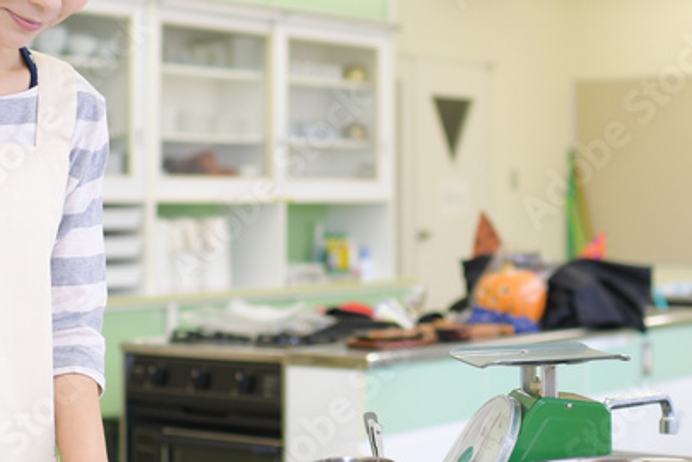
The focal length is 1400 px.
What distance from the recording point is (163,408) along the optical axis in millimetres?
4049

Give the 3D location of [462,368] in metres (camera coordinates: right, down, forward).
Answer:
(0.31, 0.37, 3.76)

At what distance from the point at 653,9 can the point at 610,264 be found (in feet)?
16.6

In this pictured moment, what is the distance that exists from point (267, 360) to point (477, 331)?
0.59 metres

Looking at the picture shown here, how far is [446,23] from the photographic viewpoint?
821 centimetres

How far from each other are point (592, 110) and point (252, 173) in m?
3.46

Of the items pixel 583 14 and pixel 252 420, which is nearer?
pixel 252 420

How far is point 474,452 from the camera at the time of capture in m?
1.62

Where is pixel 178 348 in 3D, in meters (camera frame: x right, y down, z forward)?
(-0.47, 0.33, 4.00)

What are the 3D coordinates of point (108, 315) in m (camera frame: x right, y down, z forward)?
(-0.92, 0.33, 5.55)

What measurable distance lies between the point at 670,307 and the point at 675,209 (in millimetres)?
3152

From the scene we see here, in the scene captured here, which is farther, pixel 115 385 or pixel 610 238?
pixel 610 238

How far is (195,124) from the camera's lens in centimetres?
632

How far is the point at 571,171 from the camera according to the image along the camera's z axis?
9247 mm

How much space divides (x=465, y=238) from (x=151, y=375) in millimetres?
4527

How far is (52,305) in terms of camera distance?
5.53ft

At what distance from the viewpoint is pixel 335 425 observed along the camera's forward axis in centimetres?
358

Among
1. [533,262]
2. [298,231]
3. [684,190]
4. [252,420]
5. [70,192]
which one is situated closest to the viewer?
[70,192]

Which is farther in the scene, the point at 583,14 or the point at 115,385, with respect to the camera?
the point at 583,14

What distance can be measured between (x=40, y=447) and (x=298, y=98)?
17.5 feet

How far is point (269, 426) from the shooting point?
3747 mm

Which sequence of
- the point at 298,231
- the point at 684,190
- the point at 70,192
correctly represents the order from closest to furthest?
the point at 70,192, the point at 298,231, the point at 684,190

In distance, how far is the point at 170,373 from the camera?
4.01m
